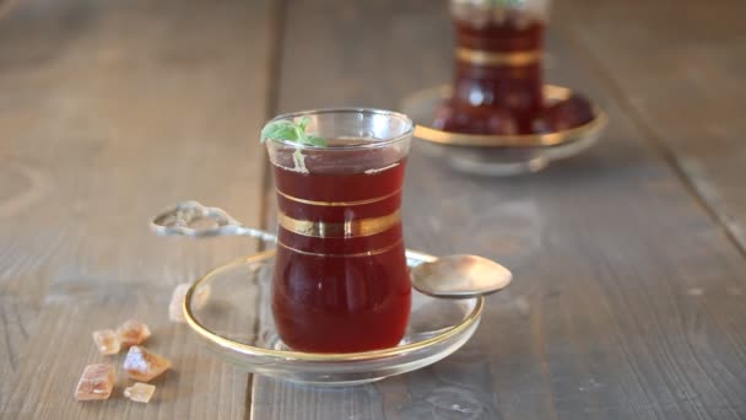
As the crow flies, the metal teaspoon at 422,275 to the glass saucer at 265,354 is eight centimetres.
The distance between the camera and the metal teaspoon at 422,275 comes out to sixty-one centimetres.
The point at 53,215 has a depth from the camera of seventy-seven centimetres.
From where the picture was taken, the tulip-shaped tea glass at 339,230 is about fifty-seven centimetres away.
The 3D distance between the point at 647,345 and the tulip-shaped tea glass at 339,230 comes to thirteen centimetres.
